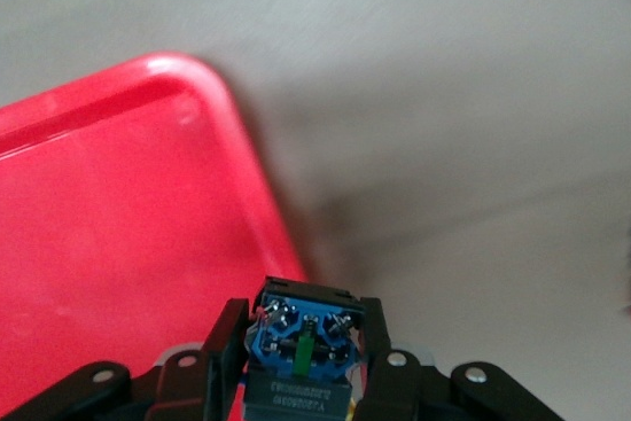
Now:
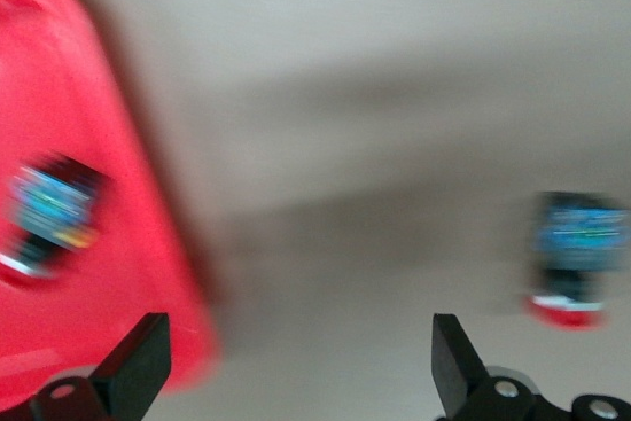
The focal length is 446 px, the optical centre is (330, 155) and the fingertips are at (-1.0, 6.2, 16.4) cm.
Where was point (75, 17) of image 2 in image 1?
[214, 86]
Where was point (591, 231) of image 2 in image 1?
out of view
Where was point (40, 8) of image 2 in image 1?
[188, 84]
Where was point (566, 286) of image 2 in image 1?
out of view
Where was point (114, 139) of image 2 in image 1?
[251, 183]
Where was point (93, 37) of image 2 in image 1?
[229, 100]
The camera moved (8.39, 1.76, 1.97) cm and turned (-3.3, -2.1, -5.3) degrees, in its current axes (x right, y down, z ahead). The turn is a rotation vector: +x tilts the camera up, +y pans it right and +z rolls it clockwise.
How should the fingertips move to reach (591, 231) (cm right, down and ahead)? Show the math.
In image 1: out of view, so can't triangulate
Depth by eye: about 24.9 cm
Right of the camera = (x - centre x) * depth / focal length = (591 - 330) * 24.9 / 446 = 14.6 cm
Down from the camera = (y - centre y) * depth / focal length = (231 - 155) * 24.9 / 446 = 4.2 cm
From the fingertips = (right, down, depth) - fingertips = (14.6, 4.2, 24.9) - (-1.0, 6.2, 16.4) = (15.6, -2.0, 8.5) cm
Is that point where the fingertips would close? no
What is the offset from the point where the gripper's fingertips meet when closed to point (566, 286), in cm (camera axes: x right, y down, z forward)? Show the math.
In image 1: out of view, so can't triangulate
Depth by eye: about 25.9 cm
Right of the camera = (x - centre x) * depth / focal length = (566 - 330) * 25.9 / 446 = 13.7 cm
Down from the camera = (y - centre y) * depth / focal length = (286 - 155) * 25.9 / 446 = 7.6 cm
From the fingertips = (right, down, depth) - fingertips = (13.7, 7.6, 25.9) - (-1.0, 6.2, 16.4) = (14.7, 1.4, 9.5) cm
Is that point where the fingertips would close? no
